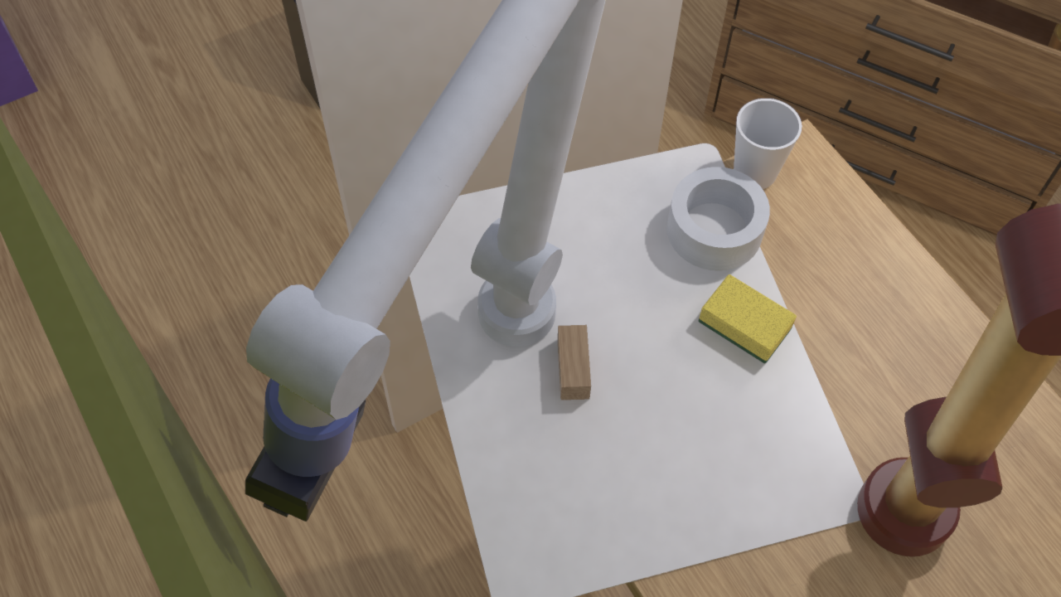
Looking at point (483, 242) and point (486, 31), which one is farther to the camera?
point (483, 242)

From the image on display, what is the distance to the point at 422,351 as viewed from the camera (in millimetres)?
2002

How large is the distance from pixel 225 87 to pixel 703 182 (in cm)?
159.5

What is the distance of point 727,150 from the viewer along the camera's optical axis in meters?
2.54

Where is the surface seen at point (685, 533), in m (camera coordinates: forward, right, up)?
(1.174, 0.156, -0.235)

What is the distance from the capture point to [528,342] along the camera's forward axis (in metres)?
1.27

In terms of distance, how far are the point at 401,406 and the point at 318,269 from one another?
0.41 m

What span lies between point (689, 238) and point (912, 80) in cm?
106.6

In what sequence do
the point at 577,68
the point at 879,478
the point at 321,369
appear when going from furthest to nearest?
the point at 879,478 > the point at 577,68 > the point at 321,369

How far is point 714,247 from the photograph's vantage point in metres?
1.29

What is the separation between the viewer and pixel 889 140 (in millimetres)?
2375

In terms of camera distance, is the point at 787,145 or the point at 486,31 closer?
the point at 486,31

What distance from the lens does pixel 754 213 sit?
4.306ft

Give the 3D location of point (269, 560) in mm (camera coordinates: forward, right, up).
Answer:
(2075, -462, -463)

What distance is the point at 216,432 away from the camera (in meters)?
2.20

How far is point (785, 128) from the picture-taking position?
4.454 ft

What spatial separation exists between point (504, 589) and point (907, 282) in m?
0.57
